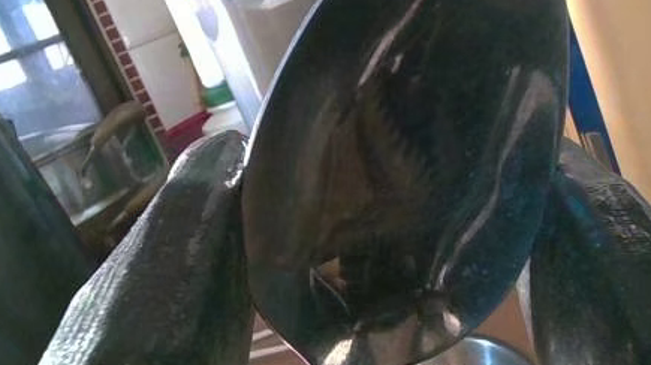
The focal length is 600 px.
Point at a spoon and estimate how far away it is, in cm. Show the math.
Pixel: (406, 139)
Edge pixels: (253, 135), (533, 236)
Apparent size = √((533 − 253)² + (236 − 135)²) = 298 px
True size ≈ 4.1 cm
Depth = focal length × true size ÷ apparent size = 600 × 4.1 ÷ 298 = 8.3 cm
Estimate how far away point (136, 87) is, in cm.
85.9
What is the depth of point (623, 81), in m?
0.305
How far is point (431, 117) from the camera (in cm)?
8.0
